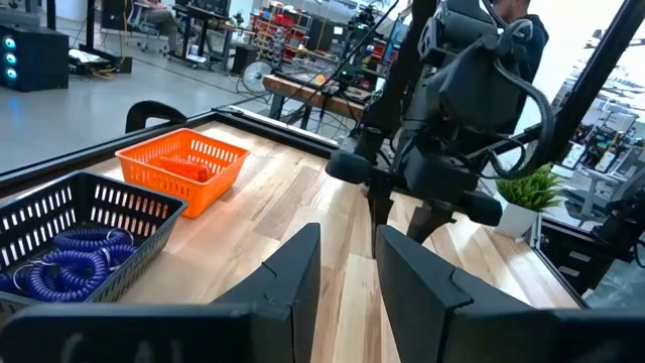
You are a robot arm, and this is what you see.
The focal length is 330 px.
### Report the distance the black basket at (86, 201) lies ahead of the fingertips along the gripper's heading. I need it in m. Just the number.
0.206

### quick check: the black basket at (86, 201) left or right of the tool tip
left

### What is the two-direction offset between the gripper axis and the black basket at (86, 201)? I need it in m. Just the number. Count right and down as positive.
[-0.254, 0.072]

